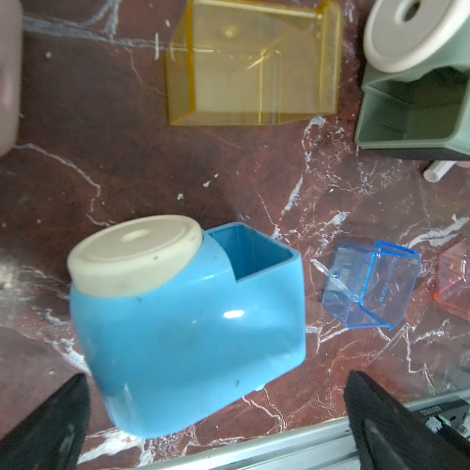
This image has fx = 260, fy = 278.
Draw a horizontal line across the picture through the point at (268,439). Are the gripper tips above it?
Yes
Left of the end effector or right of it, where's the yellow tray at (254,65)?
Right
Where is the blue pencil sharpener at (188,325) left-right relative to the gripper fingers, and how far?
Left: 1.0 centimeters
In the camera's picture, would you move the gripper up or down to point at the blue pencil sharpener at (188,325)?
Up
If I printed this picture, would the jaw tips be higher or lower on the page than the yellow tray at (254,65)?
Lower
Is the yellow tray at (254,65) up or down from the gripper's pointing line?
Up
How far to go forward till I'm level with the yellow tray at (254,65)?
Approximately 3.9 centimeters
